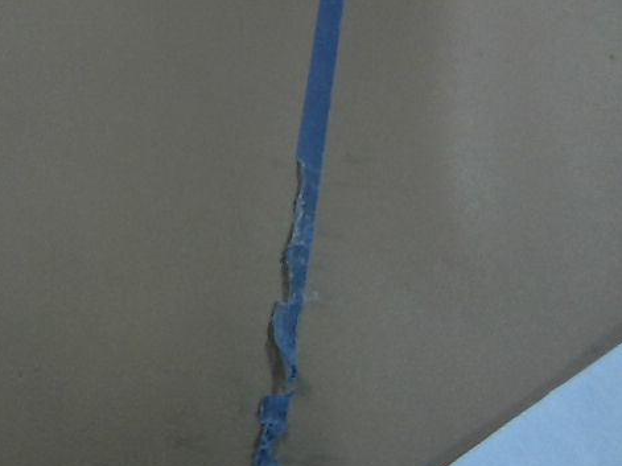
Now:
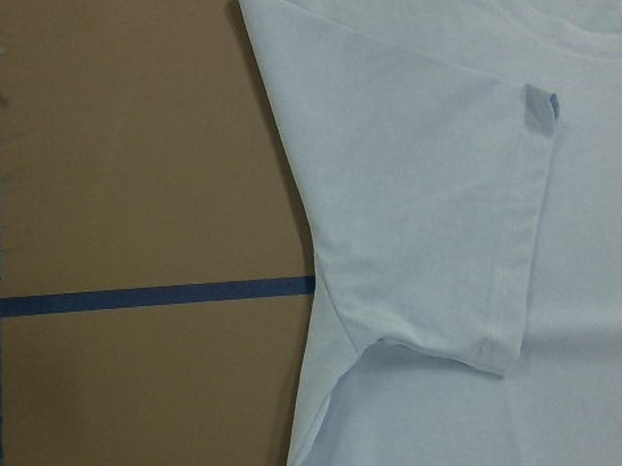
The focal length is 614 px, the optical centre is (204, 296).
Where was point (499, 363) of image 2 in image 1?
out of view
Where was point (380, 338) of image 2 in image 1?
out of view
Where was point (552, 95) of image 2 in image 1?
out of view
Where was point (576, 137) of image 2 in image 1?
out of view
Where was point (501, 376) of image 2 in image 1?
out of view
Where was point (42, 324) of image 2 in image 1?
out of view
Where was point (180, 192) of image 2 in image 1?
out of view
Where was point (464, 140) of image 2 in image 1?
out of view
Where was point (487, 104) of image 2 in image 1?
out of view
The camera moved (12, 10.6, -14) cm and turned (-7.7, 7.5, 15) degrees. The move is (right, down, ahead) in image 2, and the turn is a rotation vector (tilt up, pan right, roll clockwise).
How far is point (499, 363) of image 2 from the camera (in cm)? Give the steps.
In image 1: out of view, so can't triangulate
Depth by eye ≈ 33.1 cm
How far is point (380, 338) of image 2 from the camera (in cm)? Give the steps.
In image 1: out of view, so can't triangulate
Depth by eye ≈ 32.5 cm
